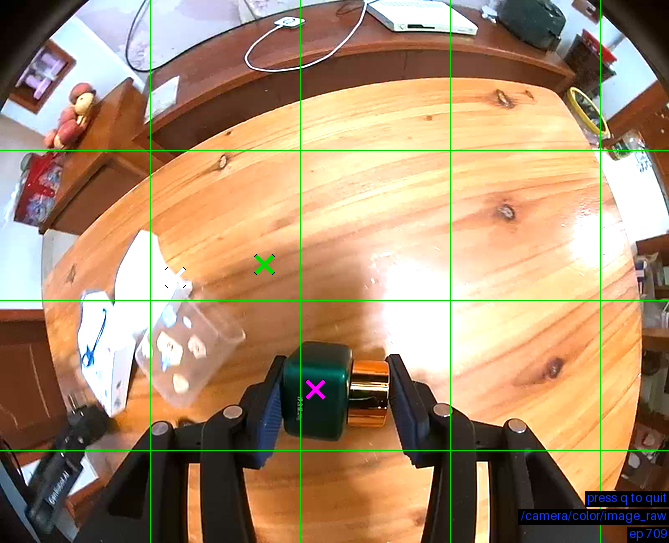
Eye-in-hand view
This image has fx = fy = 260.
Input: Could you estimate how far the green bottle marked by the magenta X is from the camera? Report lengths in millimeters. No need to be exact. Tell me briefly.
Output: The green bottle marked by the magenta X sits about 94 mm away.
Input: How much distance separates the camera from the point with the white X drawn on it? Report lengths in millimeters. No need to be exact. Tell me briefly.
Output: 128 mm.
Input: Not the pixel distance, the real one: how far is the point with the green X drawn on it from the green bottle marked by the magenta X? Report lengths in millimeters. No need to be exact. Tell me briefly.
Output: My estimate is 78 mm.
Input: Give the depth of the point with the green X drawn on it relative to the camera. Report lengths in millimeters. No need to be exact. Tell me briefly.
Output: Depth: 140 mm.
